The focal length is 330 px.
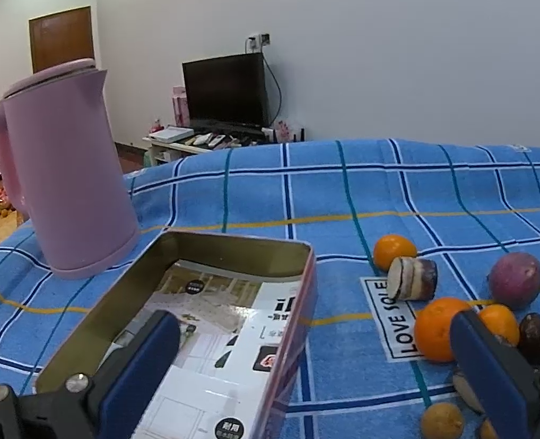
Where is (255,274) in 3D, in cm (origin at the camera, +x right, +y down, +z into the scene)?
(-1.4, 5.1, 29.9)

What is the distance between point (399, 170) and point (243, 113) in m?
1.610

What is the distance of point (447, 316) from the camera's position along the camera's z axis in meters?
0.182

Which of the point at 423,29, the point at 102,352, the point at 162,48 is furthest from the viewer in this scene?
the point at 162,48

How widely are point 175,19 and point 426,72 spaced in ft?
6.491

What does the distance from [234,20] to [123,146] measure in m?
2.526

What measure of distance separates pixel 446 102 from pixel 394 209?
3.678 ft

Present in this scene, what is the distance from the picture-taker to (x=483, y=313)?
0.187 m

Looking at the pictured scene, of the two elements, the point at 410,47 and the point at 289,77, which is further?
the point at 289,77

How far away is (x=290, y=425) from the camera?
0.563 ft

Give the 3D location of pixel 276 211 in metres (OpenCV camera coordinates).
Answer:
(0.007, -0.010, 0.391)

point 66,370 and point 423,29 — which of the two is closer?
point 66,370

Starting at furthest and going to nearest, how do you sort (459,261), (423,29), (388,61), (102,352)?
1. (388,61)
2. (423,29)
3. (459,261)
4. (102,352)

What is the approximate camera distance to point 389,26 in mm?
1205

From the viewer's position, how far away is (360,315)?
0.242m

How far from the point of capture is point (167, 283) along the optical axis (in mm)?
300

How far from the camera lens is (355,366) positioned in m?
0.203

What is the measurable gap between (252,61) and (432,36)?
3.152ft

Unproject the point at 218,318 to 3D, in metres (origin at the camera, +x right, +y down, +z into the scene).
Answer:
(-0.044, 0.081, 0.258)

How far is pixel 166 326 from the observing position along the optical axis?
0.100 m

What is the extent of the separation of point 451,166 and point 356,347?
0.311 meters

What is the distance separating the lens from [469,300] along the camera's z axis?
0.763 feet

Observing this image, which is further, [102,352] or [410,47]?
[410,47]
